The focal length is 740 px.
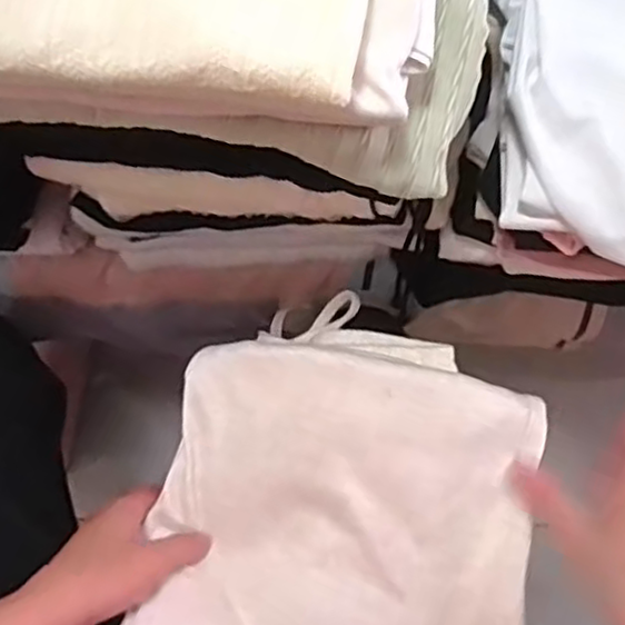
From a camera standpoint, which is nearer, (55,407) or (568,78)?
(568,78)

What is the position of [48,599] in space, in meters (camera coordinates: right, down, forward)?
(-0.145, 0.156, 0.452)

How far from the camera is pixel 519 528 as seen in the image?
51.3cm

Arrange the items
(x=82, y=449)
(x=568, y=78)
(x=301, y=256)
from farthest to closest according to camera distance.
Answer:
(x=82, y=449)
(x=301, y=256)
(x=568, y=78)

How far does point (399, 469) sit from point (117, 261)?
0.32 meters

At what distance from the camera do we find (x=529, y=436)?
0.53 meters

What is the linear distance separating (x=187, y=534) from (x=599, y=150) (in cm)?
37.2

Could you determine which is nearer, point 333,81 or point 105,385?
point 333,81

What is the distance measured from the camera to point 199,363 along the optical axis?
545 mm

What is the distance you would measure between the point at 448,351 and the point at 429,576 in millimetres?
147

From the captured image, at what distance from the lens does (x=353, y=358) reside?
0.52 m

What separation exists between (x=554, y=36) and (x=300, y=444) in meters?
0.32

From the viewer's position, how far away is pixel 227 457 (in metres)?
0.53

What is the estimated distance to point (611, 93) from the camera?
1.459ft

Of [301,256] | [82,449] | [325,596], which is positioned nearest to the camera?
[325,596]

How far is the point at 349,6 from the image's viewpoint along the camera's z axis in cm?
33.5

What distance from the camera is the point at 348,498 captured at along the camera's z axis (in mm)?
509

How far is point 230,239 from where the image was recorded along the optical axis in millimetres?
623

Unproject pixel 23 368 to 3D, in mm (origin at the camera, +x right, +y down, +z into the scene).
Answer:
(-286, 51, 775)

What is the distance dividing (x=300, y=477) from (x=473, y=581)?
0.426ft

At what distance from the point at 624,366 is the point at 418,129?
2.376 ft

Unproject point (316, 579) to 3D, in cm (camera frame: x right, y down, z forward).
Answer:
(0.4, 16.7, 50.7)

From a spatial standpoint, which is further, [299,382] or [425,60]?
[299,382]
